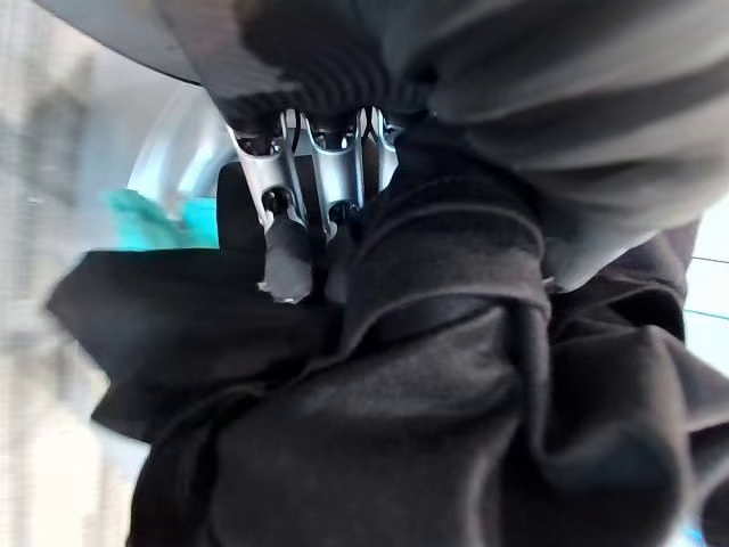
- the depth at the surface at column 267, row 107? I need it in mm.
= 88
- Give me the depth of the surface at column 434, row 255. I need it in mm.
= 75
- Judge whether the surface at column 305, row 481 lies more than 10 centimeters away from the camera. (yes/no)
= no
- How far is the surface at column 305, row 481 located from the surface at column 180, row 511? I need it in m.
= 0.037
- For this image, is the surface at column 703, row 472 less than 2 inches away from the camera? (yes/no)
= no
